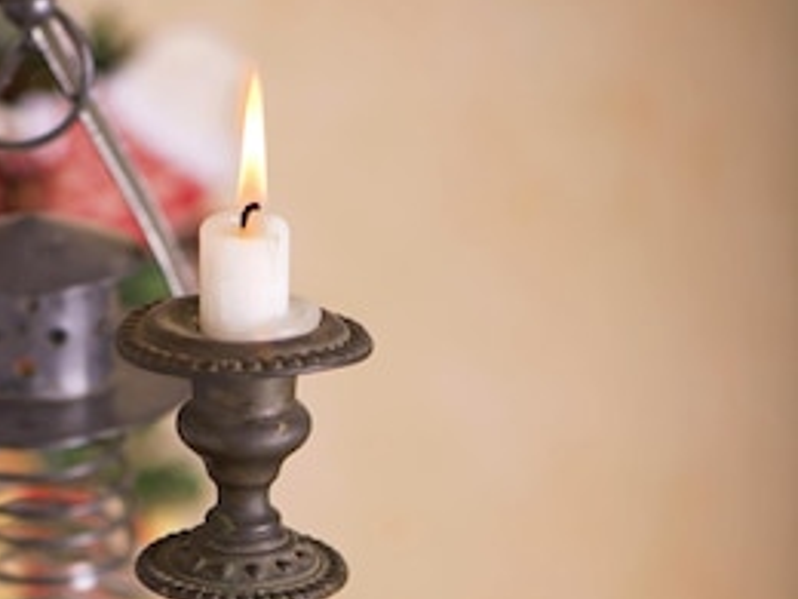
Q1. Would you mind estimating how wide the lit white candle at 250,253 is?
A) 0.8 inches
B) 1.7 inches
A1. A

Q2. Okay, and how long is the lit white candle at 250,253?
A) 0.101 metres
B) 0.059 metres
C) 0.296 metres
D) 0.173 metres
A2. B

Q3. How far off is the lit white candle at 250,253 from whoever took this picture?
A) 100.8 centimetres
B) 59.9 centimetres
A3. A

